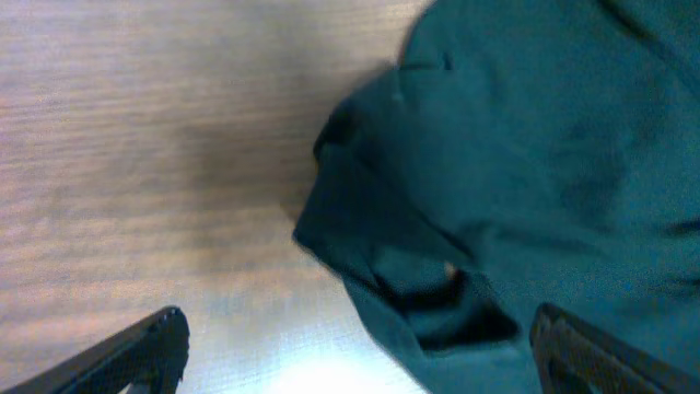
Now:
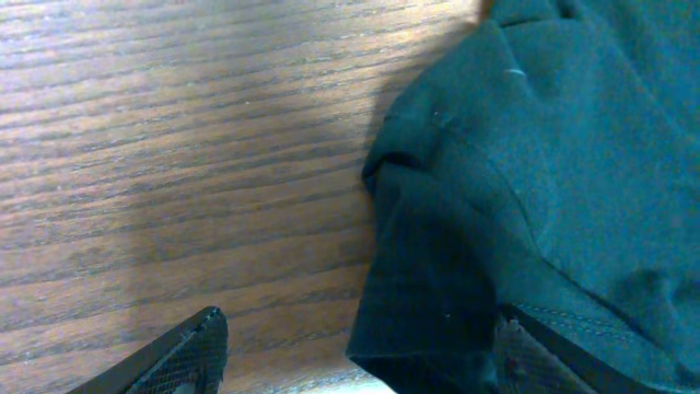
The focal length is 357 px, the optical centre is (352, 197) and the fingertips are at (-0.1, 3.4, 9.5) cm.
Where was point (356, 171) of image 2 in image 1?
[310, 147]
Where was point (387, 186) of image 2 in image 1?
[324, 155]
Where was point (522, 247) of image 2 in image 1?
[394, 193]
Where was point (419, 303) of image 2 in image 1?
[332, 215]
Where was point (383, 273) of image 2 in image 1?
[317, 195]
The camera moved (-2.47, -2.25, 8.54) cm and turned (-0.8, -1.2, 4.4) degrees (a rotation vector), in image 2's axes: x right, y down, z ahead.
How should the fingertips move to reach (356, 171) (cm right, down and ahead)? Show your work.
In image 1: (310, 147)
Lens distortion: small
With the camera's turn undone = (310, 147) rotated by (0.8, 1.2, -4.4) degrees = (314, 145)
Parallax in x = 314 − 356 = -42 px
Pixels from centre = 314 − 352 = -38 px
Depth = (focal length × move right − pixels from centre × move ahead) / parallax = (357 × (-2.47) − (-38) × 8.54) / (-42) = (-881.79 − (-324.52)) / (-42) = -557.27 / (-42) = 13.3 cm
Right of the camera = (x − centre x) × depth / focal length = (356 − 352) × 13.3 / 357 = 0.1 cm
Down from the camera = (y − centre y) × depth / focal length = (171 − 197) × 13.3 / 357 = -1.0 cm
Offset = (right, down, depth) − fingertips = (0.1, -1.0, 13.3) − (-0.1, 3.4, 9.5) = (0.2, -4.4, 3.8) cm
Would the fingertips close on that exact spot? no
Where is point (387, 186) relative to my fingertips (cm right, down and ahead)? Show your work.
In image 1: (324, 155)
Lens distortion: small
With the camera's turn undone = (324, 155) rotated by (0.8, 1.2, -4.4) degrees = (328, 152)
Parallax in x = 328 − 387 = -59 px
Pixels from centre = 328 − 352 = -24 px
Depth = (focal length × move right − pixels from centre × move ahead) / parallax = (357 × (-2.47) − (-24) × 8.54) / (-59) = (-881.79 − (-204.96)) / (-59) = -676.83 / (-59) = 11.5 cm
Right of the camera = (x − centre x) × depth / focal length = (387 − 352) × 11.5 / 357 = 1.1 cm
Down from the camera = (y − centre y) × depth / focal length = (186 − 197) × 11.5 / 357 = -0.4 cm
Offset = (right, down, depth) − fingertips = (1.1, -0.4, 11.5) − (-0.1, 3.4, 9.5) = (1.2, -3.8, 2.0) cm
Would the fingertips close on that exact spot? no
